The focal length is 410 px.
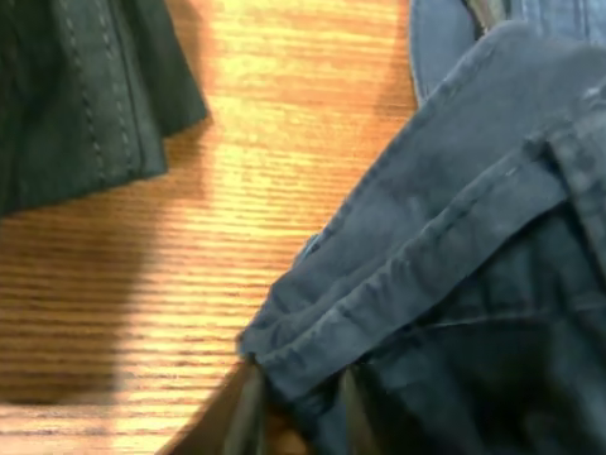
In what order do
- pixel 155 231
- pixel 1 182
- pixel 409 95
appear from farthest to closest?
1. pixel 409 95
2. pixel 155 231
3. pixel 1 182

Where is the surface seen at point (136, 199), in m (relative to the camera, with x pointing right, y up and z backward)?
(-0.045, 0.008, -0.111)

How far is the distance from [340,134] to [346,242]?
60 mm

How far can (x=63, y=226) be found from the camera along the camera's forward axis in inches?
4.14

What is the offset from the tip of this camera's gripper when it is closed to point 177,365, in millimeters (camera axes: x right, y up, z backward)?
(-31, 0, -6)

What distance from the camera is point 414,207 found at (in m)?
0.07

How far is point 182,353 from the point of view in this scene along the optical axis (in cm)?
10.2

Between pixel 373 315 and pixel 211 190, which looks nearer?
pixel 373 315

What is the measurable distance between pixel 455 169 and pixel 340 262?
0.03 metres

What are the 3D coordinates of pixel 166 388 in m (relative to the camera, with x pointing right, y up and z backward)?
(-0.033, -0.039, -0.099)

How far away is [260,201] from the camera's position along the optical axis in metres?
0.12

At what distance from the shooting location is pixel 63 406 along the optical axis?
0.308ft

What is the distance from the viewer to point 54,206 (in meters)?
0.11

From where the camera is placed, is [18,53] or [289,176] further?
[289,176]

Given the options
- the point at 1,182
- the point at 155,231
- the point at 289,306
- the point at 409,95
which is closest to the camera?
the point at 1,182

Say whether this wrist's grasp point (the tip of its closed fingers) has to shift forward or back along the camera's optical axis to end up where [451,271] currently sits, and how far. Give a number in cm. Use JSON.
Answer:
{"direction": "back", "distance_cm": 3.3}

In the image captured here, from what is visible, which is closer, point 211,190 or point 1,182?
point 1,182

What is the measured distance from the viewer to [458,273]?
6.2cm

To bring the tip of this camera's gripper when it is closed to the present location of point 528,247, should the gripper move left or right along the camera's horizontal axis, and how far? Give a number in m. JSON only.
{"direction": "right", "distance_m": 0.035}

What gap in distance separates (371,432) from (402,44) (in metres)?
0.13

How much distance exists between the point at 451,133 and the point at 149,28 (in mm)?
78

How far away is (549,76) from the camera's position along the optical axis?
0.197 feet

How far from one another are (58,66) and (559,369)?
0.341 ft

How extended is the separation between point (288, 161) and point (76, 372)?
0.255 ft

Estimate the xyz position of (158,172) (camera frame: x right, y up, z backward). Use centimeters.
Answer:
(-3.3, 1.3, -9.4)

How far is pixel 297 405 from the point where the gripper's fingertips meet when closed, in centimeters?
0.7

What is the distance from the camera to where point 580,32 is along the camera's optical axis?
5.42 inches
